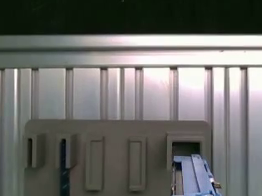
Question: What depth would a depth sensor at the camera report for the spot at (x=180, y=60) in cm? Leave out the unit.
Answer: 37

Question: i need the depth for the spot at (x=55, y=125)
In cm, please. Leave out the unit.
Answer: 38

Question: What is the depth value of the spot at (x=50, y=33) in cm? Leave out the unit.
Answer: 125

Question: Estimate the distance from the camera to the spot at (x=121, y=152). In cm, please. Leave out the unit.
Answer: 37

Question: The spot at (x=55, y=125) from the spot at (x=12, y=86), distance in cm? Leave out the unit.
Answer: 7

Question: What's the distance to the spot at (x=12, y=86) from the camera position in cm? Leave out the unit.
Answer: 39

